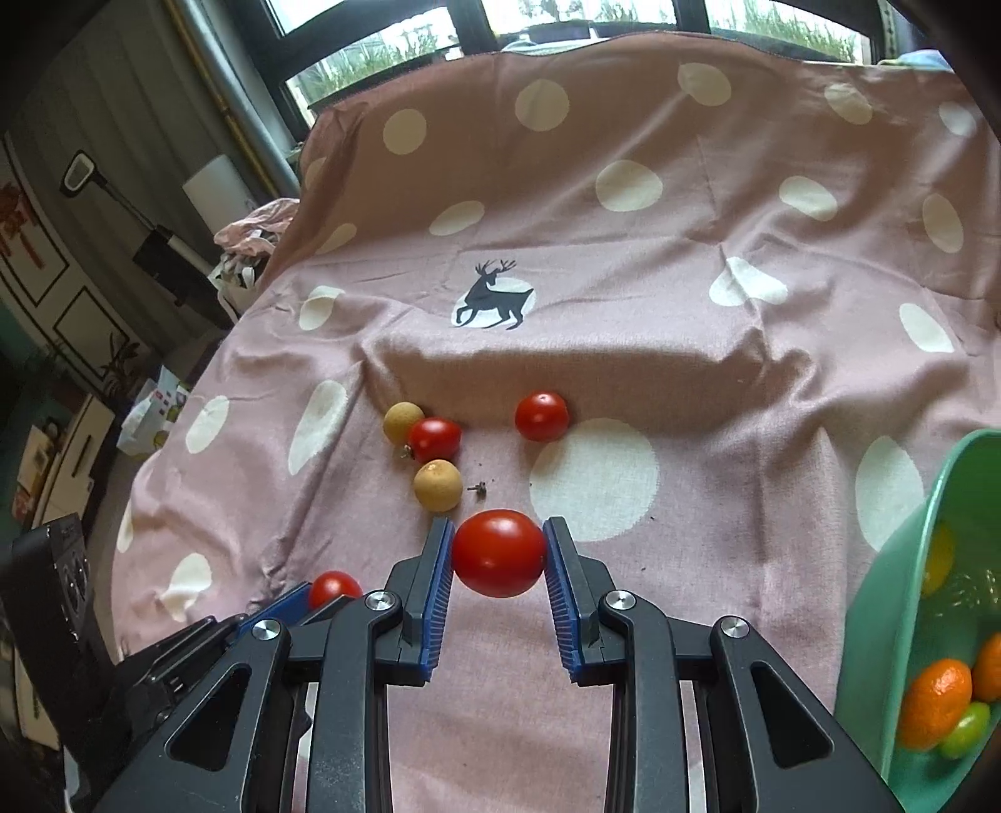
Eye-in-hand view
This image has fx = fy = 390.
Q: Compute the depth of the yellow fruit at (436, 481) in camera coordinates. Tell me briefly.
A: It's roughly 197 millimeters from the lens.
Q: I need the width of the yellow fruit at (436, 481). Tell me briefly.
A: Roughly 26 millimeters.
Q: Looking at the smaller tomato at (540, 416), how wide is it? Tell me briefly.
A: I'd estimate 29 millimeters.
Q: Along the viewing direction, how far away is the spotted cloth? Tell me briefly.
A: Roughly 236 millimeters from the viewpoint.
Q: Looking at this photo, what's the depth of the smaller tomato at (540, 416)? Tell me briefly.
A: The depth is 204 millimeters.
